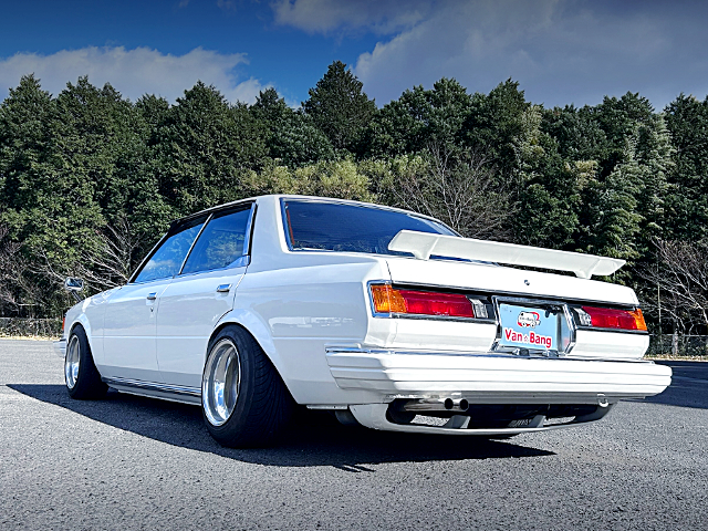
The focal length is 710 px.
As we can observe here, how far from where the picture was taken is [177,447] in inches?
170

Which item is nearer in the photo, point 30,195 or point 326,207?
point 326,207

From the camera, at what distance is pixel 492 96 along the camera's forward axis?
51.0 m

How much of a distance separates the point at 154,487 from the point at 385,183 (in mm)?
37653

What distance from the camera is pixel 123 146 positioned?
50.5 m

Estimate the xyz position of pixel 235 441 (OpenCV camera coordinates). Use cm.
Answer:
(-68, 101, 410)

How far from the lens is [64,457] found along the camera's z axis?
3.97 metres

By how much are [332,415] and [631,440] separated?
7.57 ft

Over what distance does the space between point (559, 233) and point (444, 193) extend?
36.8ft

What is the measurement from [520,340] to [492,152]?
4618 centimetres

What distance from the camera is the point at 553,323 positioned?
3.92m

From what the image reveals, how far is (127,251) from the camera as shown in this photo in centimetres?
4541

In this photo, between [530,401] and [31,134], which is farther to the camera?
[31,134]

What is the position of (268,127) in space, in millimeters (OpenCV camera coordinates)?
(-6387, -10260, 53125)

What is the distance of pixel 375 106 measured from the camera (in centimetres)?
6556

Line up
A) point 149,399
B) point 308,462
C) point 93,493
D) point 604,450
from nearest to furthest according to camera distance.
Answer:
point 93,493
point 308,462
point 604,450
point 149,399

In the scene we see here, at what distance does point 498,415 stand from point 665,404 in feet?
16.4

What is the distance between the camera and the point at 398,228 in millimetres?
5016

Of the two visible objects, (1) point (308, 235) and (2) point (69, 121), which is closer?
(1) point (308, 235)

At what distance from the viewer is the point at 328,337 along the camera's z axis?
3.60 metres

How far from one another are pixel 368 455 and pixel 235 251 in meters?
1.60

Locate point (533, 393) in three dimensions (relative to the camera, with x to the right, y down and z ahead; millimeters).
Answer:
(923, 656, 3660)

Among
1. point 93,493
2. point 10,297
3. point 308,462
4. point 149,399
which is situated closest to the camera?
point 93,493
